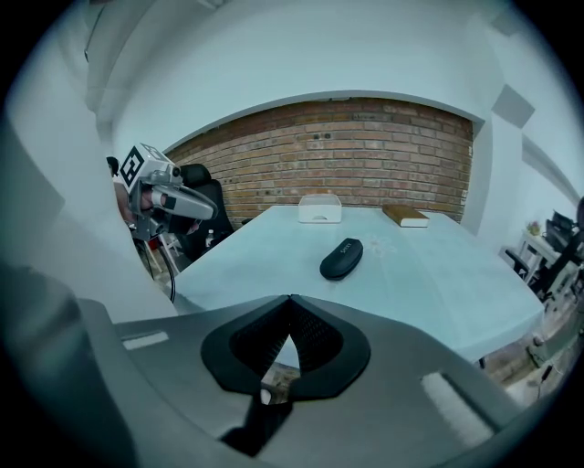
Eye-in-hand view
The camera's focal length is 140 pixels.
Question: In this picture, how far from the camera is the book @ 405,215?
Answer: 544 mm

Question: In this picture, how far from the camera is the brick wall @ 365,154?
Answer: 725 mm

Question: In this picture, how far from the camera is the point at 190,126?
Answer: 819 mm

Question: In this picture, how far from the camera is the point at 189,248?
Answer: 836 mm

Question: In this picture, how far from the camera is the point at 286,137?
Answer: 813 mm

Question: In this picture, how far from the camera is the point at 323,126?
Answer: 722 mm

